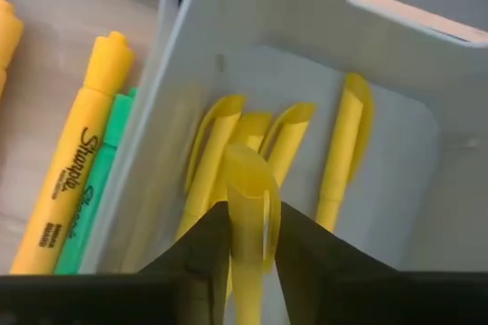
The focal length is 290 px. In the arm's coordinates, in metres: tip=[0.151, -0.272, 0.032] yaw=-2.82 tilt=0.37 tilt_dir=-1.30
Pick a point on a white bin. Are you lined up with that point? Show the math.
White bin: at (408, 135)
Spot straight below the gripper: (253, 214)
Offset right in the picture ≈ 0.083 m
Offset up in the picture ≈ 0.034 m
Picture right, in the arm's axes = (cos(yaw), sin(yaw)) = (cos(-2.82), sin(-2.82)) = (-0.949, -0.316)
Picture up, in the arm's axes = (-sin(yaw), cos(yaw)) = (0.316, -0.949)
Move = offset right × picture right + offset up × picture up = 0.083 × (-0.949, -0.316) + 0.034 × (0.316, -0.949) = (-0.068, -0.058) m
Target = tip + move = (0.151, -0.272) + (-0.068, -0.058) = (0.083, -0.330) m
Length of the move = √((-0.068)² + (-0.058)²) = 0.089 m
Lined up (within 0.02 m)? 0.089 ≥ 0.02, so no
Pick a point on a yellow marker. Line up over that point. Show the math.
Yellow marker: at (248, 195)
Spot straight below the gripper: (253, 214)
Offset right in the picture ≈ -0.003 m
Offset up in the picture ≈ 0.009 m
Picture right, in the arm's axes = (cos(yaw), sin(yaw)) = (cos(-2.82), sin(-2.82)) = (-0.949, -0.316)
Picture up, in the arm's axes = (-sin(yaw), cos(yaw)) = (0.316, -0.949)
Move = offset right × picture right + offset up × picture up = -0.003 × (-0.949, -0.316) + 0.009 × (0.316, -0.949) = (0.006, -0.008) m
Target = tip + move = (0.151, -0.272) + (0.006, -0.008) = (0.157, -0.280) m
Length of the move = √(0.006² + (-0.008)²) = 0.010 m
Lined up already (within 0.02 m)? 0.010 < 0.02, so yes
